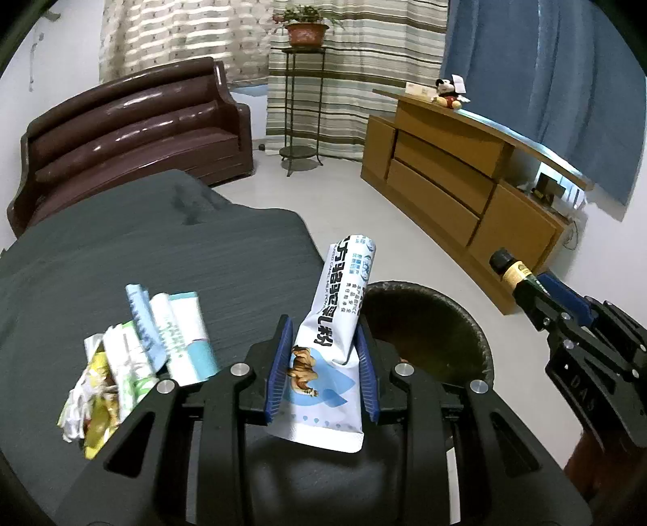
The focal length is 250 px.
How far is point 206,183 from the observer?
1.49 meters

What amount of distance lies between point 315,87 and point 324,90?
93mm

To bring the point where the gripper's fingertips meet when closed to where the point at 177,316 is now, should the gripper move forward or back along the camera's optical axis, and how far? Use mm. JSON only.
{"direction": "forward", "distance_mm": 29}

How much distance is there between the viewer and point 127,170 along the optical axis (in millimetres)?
1067

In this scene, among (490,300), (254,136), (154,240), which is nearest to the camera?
(154,240)

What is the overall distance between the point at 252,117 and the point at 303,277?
2.22m

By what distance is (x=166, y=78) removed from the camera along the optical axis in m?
1.23

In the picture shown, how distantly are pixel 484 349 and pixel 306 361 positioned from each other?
0.906 ft

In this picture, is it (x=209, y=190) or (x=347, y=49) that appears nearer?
(x=209, y=190)

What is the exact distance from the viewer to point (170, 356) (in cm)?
13.7

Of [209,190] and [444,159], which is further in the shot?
[444,159]

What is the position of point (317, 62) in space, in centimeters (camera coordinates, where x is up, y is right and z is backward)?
(146.4, -4.9, -140.3)

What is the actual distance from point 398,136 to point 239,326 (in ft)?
4.53

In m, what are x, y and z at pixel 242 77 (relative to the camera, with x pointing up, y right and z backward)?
(1.559, -0.690, -1.598)

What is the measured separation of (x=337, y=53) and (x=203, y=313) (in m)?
2.05

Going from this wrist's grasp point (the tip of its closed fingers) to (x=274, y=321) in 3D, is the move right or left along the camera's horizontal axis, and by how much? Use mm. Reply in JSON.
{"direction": "left", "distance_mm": 36}

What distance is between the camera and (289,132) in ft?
5.89

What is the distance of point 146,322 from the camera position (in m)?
0.15

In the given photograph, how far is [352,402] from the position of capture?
0.283ft

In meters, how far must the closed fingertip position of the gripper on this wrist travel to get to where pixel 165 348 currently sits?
0.11

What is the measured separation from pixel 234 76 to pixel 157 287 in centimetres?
219.4

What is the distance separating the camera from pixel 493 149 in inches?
28.03

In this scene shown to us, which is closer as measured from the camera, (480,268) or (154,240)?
(154,240)

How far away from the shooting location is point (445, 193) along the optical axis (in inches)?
41.63

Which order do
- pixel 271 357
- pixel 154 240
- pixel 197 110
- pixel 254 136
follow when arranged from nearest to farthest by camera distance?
pixel 271 357 < pixel 154 240 < pixel 197 110 < pixel 254 136

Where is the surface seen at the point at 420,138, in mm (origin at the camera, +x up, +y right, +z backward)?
(619, 484, -1077)

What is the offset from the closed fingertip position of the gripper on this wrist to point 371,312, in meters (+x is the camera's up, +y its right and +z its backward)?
(-0.039, 0.068, -0.223)
